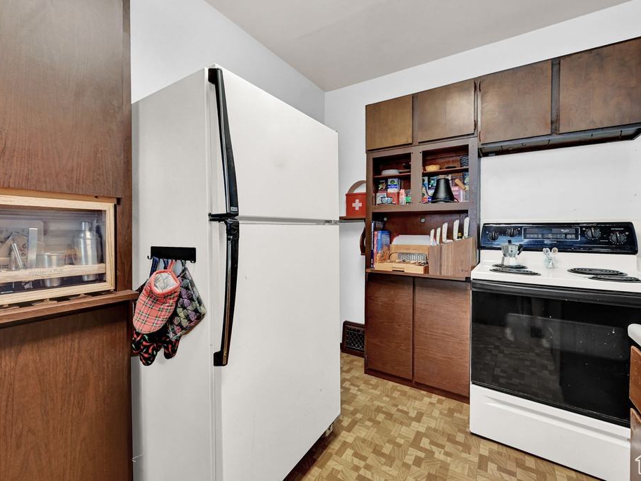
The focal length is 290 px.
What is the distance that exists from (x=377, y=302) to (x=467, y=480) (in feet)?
4.09

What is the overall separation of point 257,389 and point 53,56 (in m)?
1.43

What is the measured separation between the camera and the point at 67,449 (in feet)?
3.44

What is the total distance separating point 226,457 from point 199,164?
42.5 inches

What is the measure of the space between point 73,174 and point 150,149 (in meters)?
0.30

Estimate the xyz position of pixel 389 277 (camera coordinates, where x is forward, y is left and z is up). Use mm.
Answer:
(2483, -561, -307)

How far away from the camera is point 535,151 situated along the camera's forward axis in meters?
2.33

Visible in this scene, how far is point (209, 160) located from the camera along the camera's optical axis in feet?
3.43

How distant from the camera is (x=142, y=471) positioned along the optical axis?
4.18ft

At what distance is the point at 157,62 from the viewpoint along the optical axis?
1.65 meters

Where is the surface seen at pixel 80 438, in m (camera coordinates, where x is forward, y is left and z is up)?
(1.08, 0.92, -0.76)

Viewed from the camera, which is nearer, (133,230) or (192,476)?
(192,476)

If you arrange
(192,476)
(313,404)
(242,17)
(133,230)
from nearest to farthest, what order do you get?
(192,476), (133,230), (313,404), (242,17)

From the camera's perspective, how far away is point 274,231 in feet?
4.17

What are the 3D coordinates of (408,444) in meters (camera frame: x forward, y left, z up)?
(1.79, -0.52, -1.21)

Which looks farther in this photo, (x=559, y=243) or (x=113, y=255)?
(x=559, y=243)

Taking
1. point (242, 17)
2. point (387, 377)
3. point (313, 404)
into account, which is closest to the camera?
point (313, 404)

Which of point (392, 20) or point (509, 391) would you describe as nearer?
point (509, 391)

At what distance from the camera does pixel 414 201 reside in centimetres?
246

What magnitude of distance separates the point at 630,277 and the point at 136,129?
265cm

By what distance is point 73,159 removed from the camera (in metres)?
1.02

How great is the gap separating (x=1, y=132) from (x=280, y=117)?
942mm

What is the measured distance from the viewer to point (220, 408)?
1055mm
